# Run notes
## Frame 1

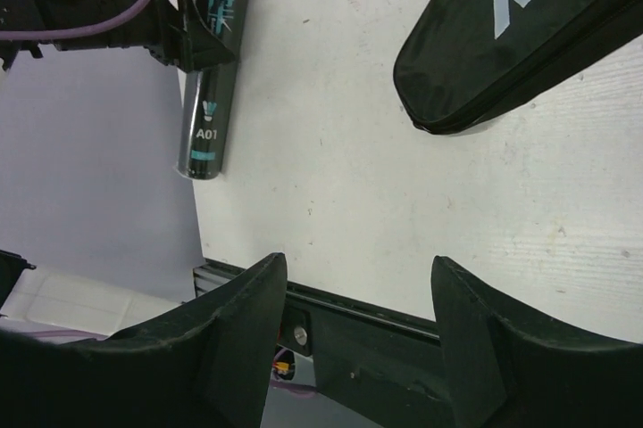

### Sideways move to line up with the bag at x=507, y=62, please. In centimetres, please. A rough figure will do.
Right by 12 centimeters.

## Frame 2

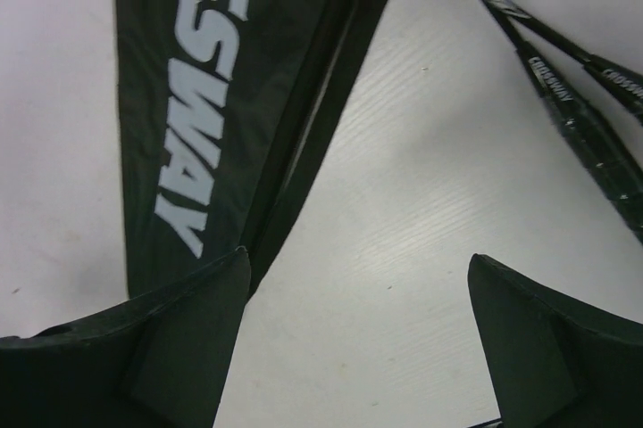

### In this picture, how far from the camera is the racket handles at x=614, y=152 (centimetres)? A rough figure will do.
Roughly 23 centimeters.

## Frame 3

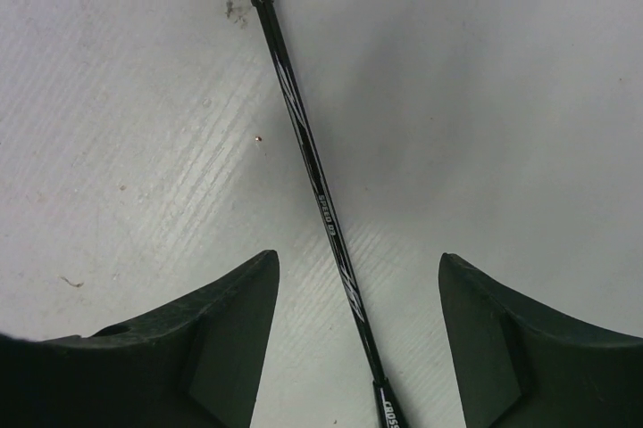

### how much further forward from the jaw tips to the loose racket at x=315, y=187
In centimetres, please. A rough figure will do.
Roughly 4 centimeters.

